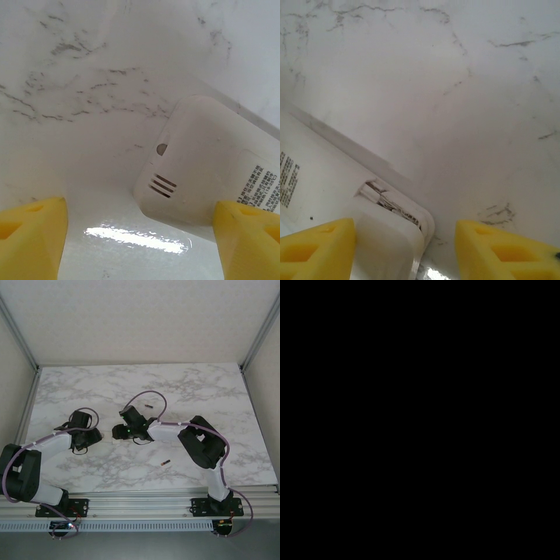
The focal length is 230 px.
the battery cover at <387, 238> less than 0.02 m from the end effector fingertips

Yes.

